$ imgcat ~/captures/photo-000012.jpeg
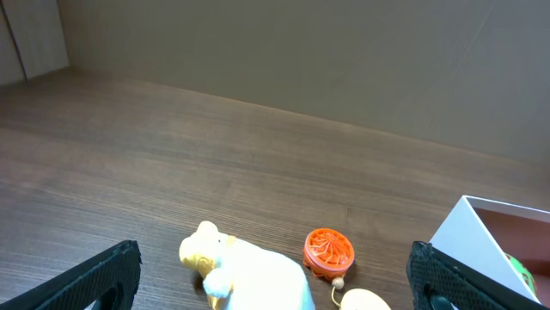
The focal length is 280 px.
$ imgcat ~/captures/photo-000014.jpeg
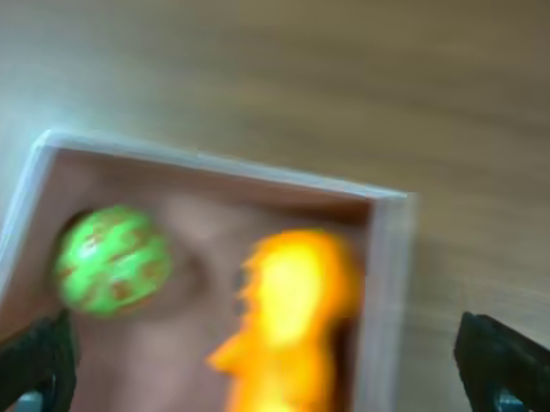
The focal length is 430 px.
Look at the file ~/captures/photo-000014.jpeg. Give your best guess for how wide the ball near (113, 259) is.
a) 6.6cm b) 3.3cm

a

